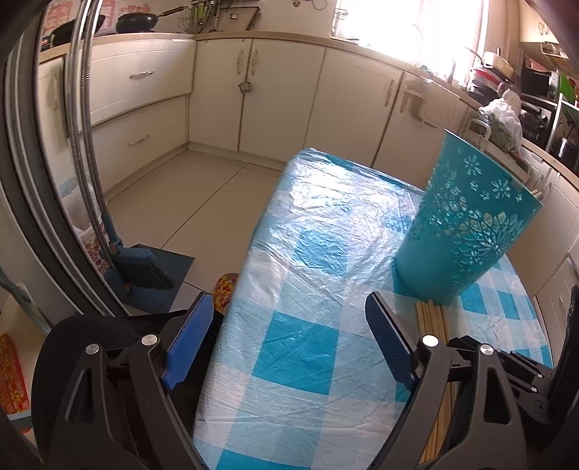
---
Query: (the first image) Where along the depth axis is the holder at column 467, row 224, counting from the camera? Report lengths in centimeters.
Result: It's about 13.9 centimeters away.
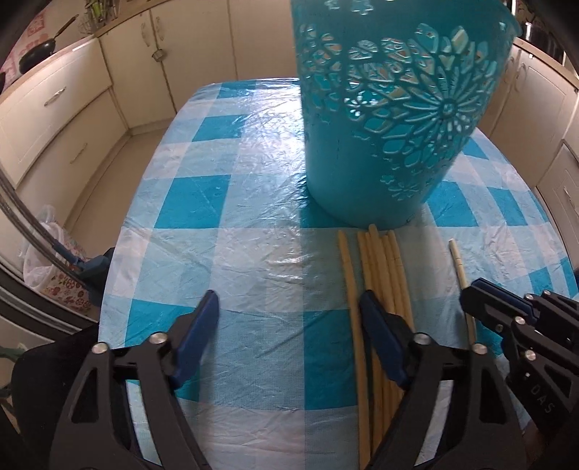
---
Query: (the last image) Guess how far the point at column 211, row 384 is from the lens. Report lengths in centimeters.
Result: Maybe 9.4 centimeters.
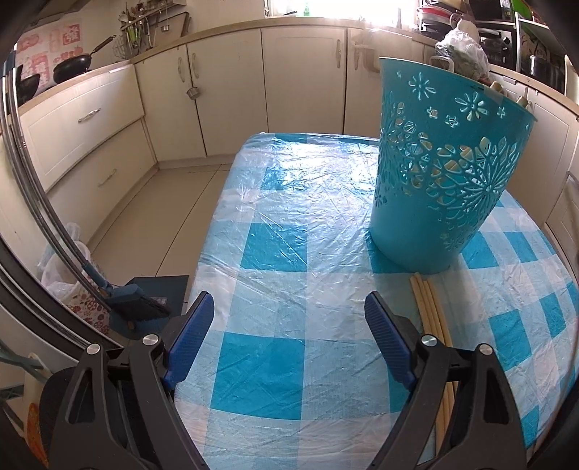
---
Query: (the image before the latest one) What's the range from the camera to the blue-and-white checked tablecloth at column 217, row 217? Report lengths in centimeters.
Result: Approximately 15.6 centimeters.
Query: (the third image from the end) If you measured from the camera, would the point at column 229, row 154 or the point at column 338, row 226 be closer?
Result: the point at column 338, row 226
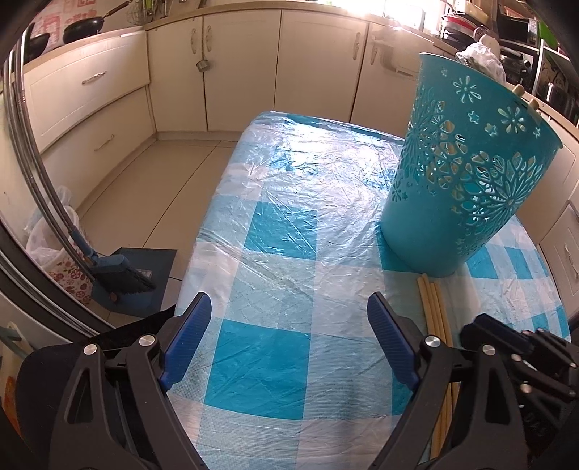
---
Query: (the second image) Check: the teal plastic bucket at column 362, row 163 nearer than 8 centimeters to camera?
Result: no
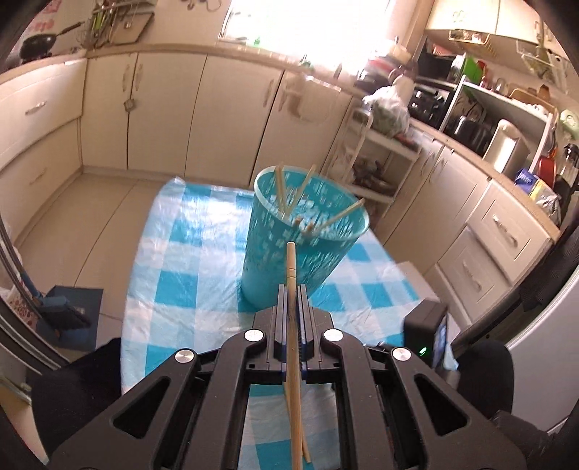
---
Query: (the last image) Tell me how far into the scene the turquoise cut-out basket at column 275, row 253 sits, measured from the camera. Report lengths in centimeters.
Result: 21.3 centimeters, roughly.
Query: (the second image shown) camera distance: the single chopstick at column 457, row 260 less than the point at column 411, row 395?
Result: no
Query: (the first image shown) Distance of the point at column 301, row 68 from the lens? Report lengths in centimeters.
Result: The point at column 301, row 68 sits about 83.1 centimeters away.
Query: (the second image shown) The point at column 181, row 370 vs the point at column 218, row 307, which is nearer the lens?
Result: Pretty sure it's the point at column 181, row 370.
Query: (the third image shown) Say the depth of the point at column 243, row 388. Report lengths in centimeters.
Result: It's about 11.3 centimeters away.
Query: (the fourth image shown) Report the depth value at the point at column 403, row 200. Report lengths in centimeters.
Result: Its depth is about 15.6 centimeters.
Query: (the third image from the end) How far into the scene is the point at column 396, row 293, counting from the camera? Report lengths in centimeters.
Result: 16.0 centimeters.
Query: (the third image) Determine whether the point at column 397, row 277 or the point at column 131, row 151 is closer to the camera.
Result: It looks like the point at column 397, row 277 is nearer.
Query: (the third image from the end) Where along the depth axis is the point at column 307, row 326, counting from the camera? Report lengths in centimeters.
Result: 14.5 centimeters, roughly.
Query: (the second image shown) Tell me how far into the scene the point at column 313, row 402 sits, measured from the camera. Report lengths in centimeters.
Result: Estimated at 9.0 centimeters.
